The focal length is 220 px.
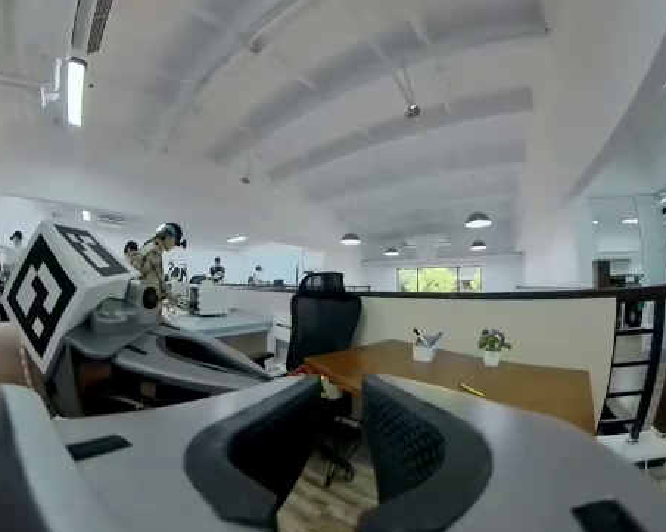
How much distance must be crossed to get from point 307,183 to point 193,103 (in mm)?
3131

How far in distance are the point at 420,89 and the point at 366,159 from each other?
5.993 feet

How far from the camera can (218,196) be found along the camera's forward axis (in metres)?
4.583

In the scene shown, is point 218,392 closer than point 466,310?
Yes

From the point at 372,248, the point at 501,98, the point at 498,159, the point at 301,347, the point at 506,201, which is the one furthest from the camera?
the point at 372,248

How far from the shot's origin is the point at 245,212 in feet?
17.195

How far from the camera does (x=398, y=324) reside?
50.21 inches

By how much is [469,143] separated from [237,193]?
496.8 centimetres

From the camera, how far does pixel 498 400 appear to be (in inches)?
19.08

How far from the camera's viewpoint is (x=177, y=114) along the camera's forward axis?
2.470m

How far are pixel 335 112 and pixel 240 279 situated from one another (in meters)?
4.631

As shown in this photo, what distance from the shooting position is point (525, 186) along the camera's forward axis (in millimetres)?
3684

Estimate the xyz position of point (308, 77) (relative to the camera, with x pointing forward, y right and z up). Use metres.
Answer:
(2.327, -0.327, 2.397)

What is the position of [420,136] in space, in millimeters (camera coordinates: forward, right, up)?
(3378, 1507, 2254)

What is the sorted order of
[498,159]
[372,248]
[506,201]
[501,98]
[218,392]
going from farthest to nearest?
[372,248] → [506,201] → [498,159] → [501,98] → [218,392]

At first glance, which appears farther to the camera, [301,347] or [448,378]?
[301,347]

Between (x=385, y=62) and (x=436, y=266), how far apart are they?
5.279 m

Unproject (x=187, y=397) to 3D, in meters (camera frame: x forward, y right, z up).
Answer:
(0.107, -0.085, -0.076)

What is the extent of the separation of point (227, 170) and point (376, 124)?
328.3 cm

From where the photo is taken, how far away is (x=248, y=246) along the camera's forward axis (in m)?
5.890

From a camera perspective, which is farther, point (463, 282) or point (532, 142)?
point (463, 282)

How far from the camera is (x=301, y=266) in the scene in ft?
20.551

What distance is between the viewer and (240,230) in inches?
208.81
